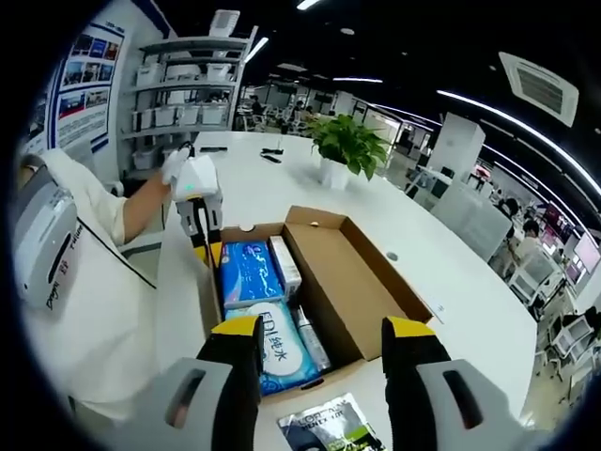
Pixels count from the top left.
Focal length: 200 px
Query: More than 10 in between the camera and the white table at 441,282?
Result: yes
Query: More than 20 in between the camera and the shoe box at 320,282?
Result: no
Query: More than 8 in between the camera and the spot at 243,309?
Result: yes
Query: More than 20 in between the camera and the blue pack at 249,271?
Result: no
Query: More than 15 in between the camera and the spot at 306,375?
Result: no
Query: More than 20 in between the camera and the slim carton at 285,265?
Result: no
